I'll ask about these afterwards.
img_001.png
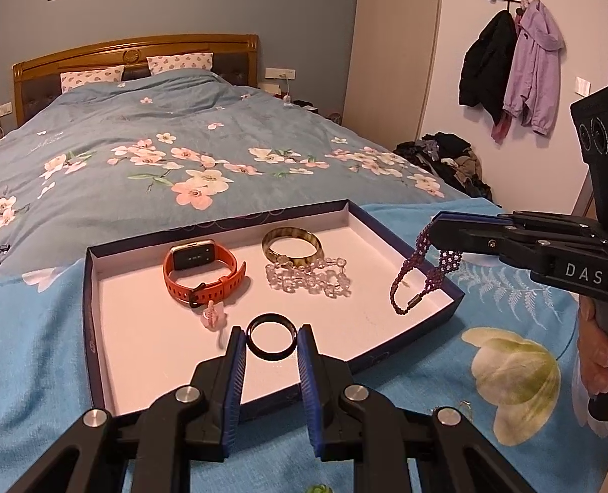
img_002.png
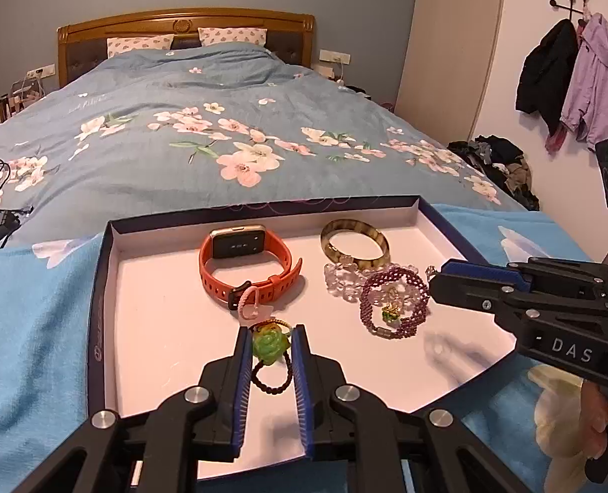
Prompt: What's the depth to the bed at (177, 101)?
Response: 71.8 cm.

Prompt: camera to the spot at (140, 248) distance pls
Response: 21.6 cm.

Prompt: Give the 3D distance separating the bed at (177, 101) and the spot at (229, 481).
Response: 84.9 cm.

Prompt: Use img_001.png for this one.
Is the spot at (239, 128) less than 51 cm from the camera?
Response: Nope.

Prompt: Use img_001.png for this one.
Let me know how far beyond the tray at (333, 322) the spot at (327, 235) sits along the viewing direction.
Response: 10.8 cm.

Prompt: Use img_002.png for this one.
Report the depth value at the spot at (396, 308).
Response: 21.5 cm.

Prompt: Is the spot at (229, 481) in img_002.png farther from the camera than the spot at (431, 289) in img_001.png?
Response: Nope.

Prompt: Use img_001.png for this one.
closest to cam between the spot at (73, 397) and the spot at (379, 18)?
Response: The spot at (73, 397).

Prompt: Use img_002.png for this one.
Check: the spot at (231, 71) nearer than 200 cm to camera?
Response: Yep.

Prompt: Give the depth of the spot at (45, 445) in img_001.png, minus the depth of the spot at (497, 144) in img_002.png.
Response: -130.9 cm.

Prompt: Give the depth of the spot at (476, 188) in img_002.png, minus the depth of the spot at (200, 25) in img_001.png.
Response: -96.8 cm.

